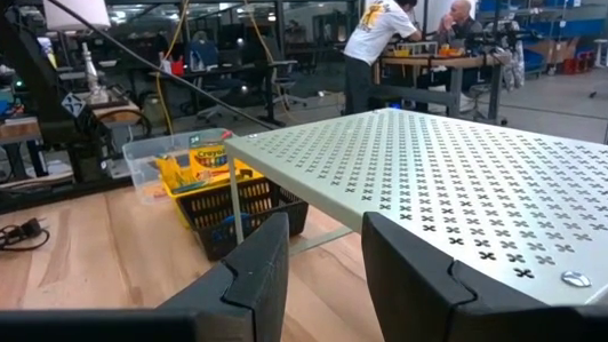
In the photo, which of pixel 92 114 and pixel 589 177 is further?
pixel 92 114

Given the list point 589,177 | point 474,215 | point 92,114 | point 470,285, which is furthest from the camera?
point 92,114

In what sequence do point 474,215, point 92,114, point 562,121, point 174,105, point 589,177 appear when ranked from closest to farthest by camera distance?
1. point 474,215
2. point 589,177
3. point 92,114
4. point 562,121
5. point 174,105

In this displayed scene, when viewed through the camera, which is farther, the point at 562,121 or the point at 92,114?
the point at 562,121

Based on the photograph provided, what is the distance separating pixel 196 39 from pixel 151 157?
4.010 meters

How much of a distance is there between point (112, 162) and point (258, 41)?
409.4cm

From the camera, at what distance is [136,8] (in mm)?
4023

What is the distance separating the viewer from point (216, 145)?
1.843ft

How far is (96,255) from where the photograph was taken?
18.55 inches

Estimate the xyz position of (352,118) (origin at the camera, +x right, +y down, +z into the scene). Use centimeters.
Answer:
(5.8, -6.3, 45.0)

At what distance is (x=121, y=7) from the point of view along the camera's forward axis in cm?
398.4

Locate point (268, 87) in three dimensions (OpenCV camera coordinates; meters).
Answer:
(-0.443, -1.026, 4.581)

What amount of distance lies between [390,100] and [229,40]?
6.898 feet

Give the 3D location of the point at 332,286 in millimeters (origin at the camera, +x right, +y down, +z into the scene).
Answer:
(30, 122, 395)

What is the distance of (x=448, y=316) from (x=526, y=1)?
5541 millimetres

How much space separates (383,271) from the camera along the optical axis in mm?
89

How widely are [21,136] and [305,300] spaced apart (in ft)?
5.118

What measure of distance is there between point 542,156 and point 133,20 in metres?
4.581

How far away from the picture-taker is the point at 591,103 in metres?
3.978

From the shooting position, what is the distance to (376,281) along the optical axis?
0.310 feet

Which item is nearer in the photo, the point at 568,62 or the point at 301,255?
the point at 301,255

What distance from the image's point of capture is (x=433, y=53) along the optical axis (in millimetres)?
3239

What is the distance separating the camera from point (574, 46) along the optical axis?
178.91 inches
